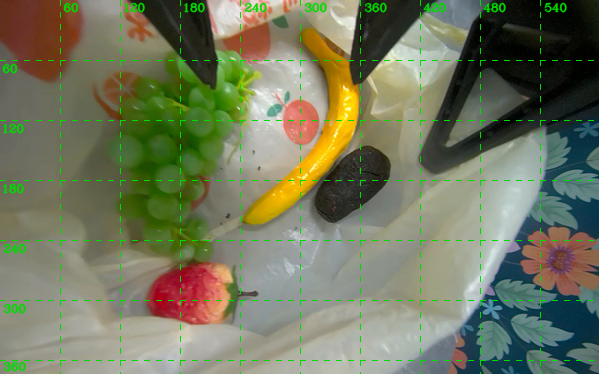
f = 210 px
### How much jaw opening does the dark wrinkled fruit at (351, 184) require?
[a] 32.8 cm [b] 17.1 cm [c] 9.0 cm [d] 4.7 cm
[d]

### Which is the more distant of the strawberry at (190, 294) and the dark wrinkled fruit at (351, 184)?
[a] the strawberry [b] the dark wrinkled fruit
[b]

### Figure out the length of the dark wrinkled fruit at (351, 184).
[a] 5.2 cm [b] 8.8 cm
[b]

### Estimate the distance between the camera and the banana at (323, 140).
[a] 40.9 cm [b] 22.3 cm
[b]

